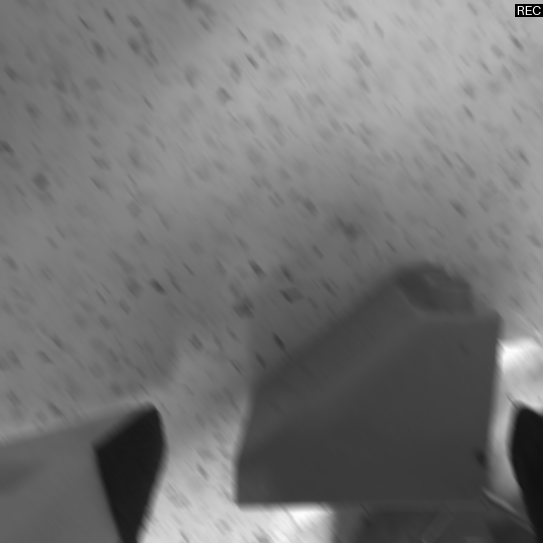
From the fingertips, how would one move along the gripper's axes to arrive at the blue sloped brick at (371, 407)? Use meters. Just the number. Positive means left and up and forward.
[-0.006, 0.015, -0.008]

